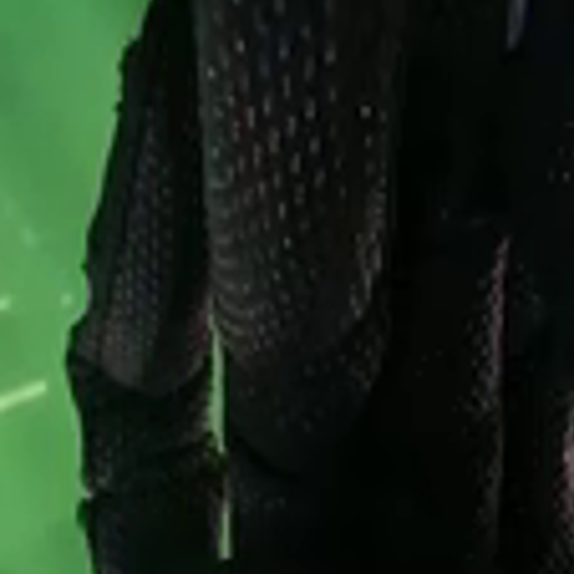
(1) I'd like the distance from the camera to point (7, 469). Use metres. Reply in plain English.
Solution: That's 1.189m.
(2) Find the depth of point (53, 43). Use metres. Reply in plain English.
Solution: Looks like 1.130m.
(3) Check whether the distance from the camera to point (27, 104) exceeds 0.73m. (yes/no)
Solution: yes
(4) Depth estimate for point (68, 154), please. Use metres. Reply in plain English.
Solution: 1.167m from the camera.
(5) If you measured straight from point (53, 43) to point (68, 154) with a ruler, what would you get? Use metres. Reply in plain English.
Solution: I get 0.123m.
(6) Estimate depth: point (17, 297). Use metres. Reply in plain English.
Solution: Looks like 1.158m.
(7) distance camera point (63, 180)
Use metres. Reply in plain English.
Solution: 1.170m, roughly.
